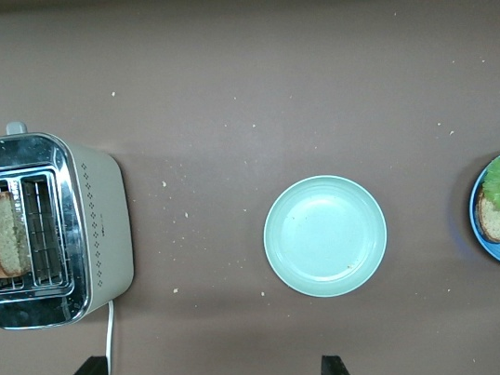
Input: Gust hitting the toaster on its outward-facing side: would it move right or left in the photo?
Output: Right
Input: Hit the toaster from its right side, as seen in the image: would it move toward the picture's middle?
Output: No
